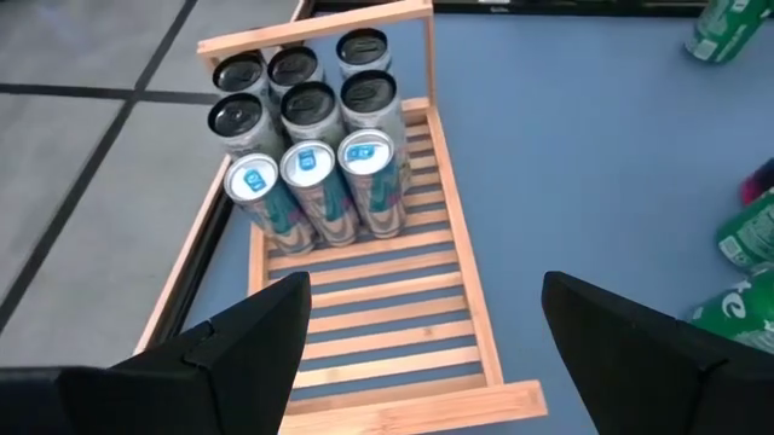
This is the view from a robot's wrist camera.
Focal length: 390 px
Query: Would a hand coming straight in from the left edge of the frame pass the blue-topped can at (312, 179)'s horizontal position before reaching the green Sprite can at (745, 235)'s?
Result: Yes
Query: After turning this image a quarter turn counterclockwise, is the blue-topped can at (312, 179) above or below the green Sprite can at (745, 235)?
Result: Below
